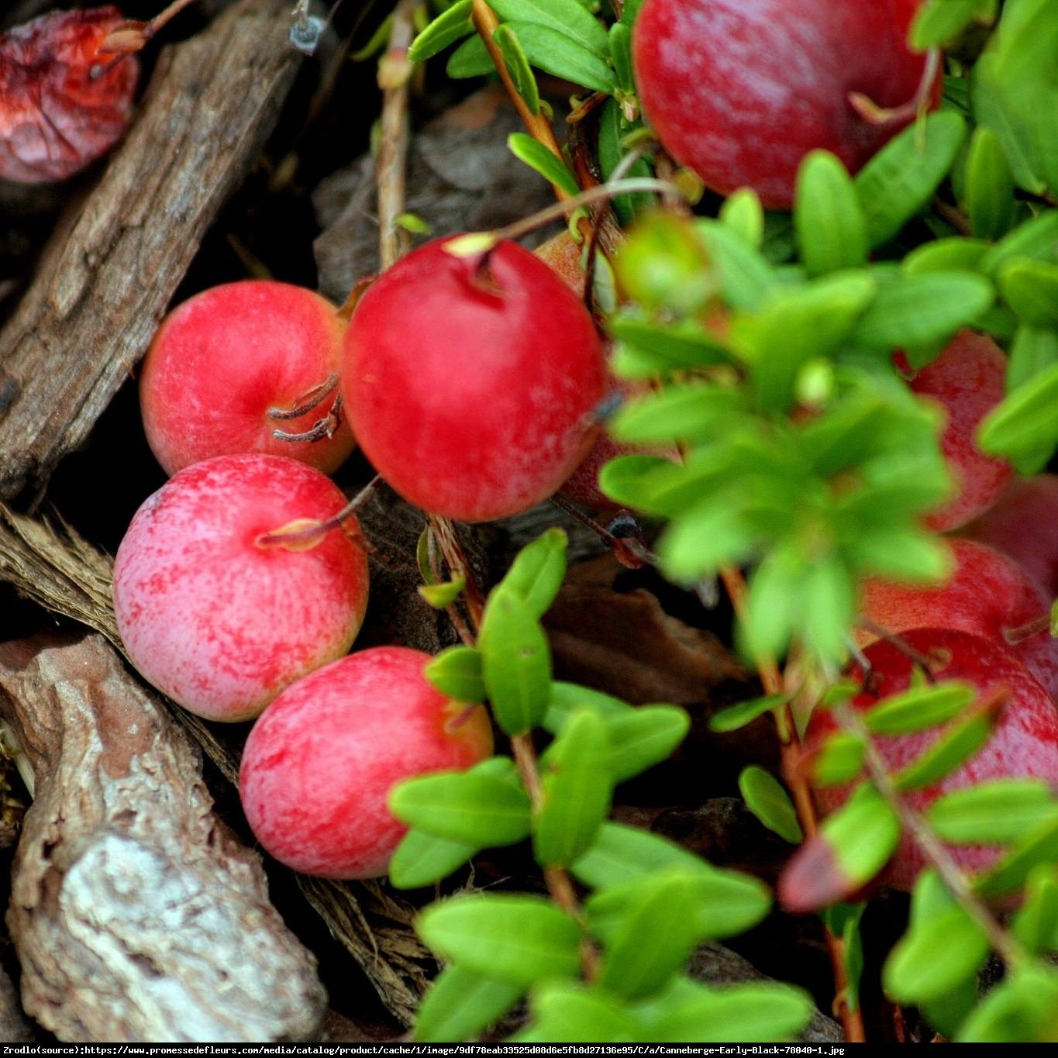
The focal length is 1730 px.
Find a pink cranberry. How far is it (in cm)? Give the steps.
Position in the image: (472, 379)
Endpoints: (444, 243), (497, 516)
Apparent size = √((497 - 444)² + (516 - 243)²) = 278 px
Real size ≈ 1.7 cm
Distance = focal length · real size / apparent size = 1730 · 1.7 / 278 = 10.6 cm
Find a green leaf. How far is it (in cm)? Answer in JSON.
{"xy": [726, 1014], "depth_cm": 8.8}
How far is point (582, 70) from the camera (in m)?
0.119
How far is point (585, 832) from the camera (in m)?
0.097
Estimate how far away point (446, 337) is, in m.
0.103
